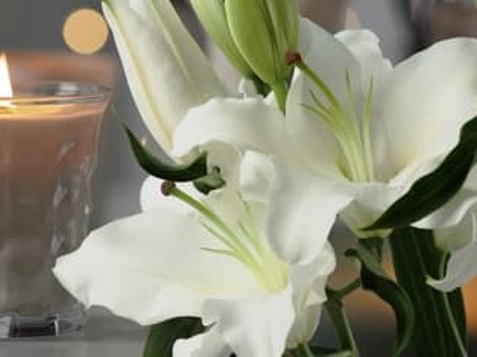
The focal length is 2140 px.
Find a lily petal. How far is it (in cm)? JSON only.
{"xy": [151, 268], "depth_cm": 78.9}
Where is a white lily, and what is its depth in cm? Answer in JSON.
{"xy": [354, 117], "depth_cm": 75.5}
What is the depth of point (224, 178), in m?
0.762
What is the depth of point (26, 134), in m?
0.917
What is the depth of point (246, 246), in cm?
76.5
